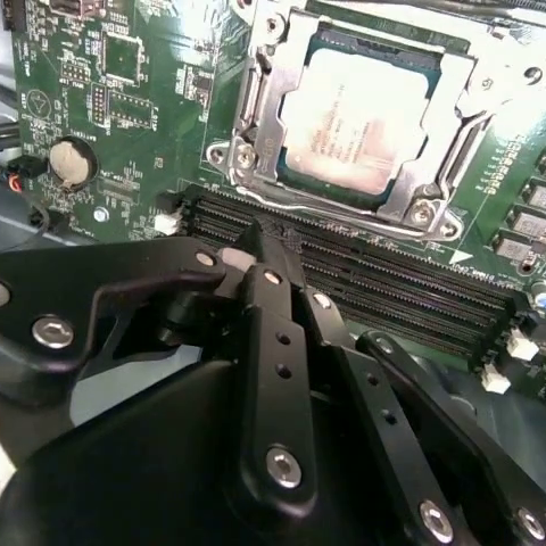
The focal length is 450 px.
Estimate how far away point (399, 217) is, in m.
0.166
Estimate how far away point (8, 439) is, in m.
0.062
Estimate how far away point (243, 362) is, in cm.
8.4
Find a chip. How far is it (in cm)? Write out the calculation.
Pixel: (355, 130)
Opposite edges: (285, 101), (424, 142)
Span in pixels = √((424 - 285)² + (142 - 101)²) = 145 px
Actual span ≈ 4.9 cm
Depth = focal length × actual span / span in pixels = 450 × 4.9 / 145 = 15.2 cm
